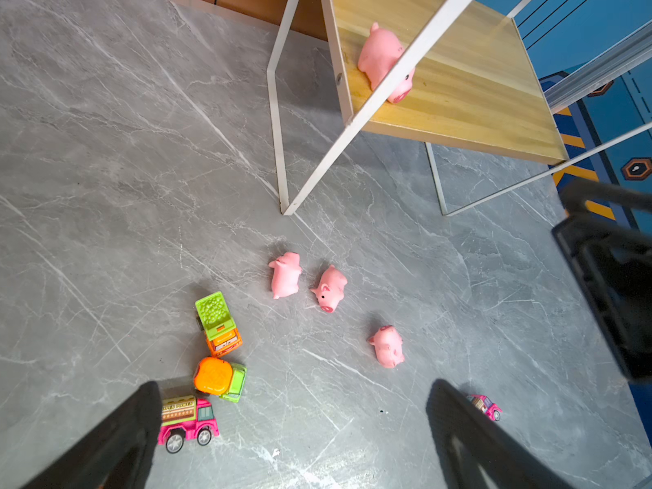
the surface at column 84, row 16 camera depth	276 mm
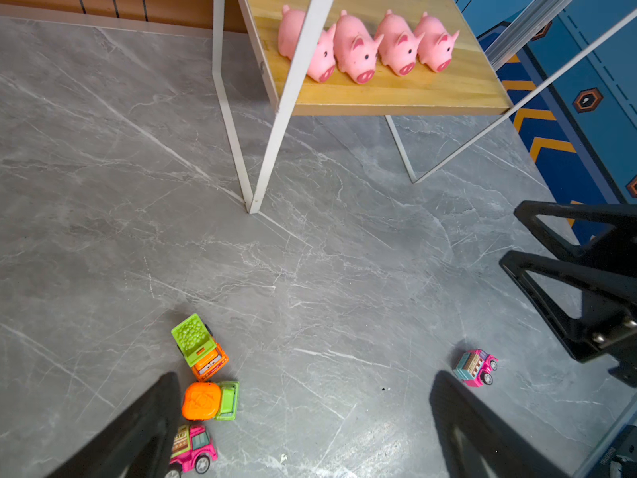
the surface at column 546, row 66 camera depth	638 mm
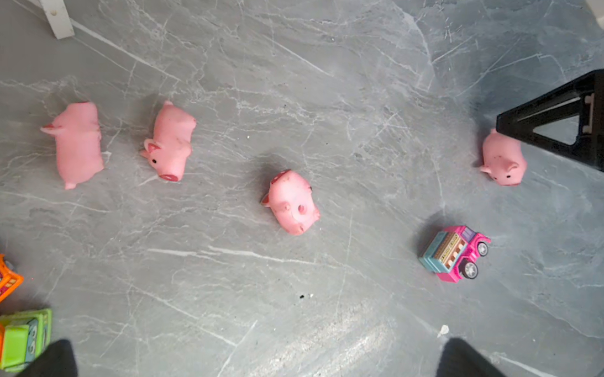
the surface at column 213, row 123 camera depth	269 mm
